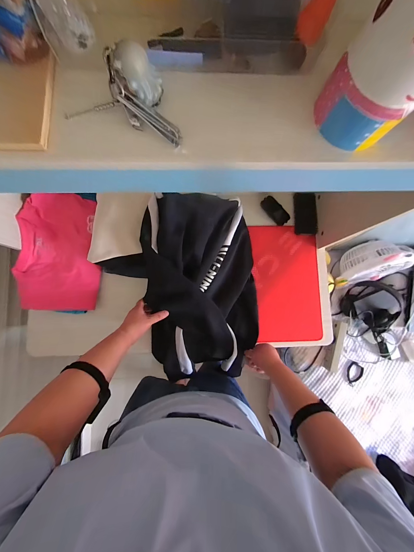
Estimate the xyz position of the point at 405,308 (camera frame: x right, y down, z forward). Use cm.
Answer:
(81.9, 13.4, 89.4)

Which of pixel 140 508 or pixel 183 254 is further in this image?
pixel 183 254

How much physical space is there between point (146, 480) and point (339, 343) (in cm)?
93.6

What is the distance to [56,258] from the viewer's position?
2.299ft

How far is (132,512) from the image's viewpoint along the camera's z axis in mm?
206

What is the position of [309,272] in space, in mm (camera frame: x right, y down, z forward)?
(352, -11, 748)

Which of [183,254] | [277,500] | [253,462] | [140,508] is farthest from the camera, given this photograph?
[183,254]

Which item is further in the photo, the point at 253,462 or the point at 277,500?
the point at 253,462

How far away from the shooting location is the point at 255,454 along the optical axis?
30.2 centimetres

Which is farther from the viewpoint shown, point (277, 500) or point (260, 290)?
point (260, 290)

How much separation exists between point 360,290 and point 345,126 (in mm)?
933

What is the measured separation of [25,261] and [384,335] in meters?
1.389

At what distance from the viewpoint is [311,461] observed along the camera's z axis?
1.367ft

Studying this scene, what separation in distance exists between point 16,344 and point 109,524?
0.935m

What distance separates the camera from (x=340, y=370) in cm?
94.6

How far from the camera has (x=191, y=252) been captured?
0.611 metres

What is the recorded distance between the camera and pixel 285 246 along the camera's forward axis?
2.444 ft

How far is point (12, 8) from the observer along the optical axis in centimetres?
21.4

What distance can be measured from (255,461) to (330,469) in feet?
0.712

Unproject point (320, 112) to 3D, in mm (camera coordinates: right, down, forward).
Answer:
(134, -193, 255)

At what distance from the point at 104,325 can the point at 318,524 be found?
0.705m

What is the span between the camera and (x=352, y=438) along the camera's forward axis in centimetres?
39.8

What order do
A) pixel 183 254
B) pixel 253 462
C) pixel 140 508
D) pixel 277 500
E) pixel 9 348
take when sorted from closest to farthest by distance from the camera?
pixel 140 508
pixel 277 500
pixel 253 462
pixel 183 254
pixel 9 348
